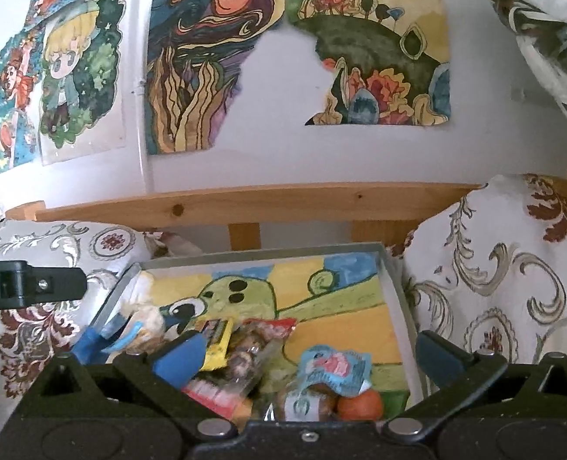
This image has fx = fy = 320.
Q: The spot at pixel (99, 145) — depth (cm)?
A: 55.7
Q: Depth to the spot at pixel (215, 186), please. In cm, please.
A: 54.8
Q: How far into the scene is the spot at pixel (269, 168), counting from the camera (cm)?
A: 52.7
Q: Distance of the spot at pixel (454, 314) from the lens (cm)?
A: 26.9
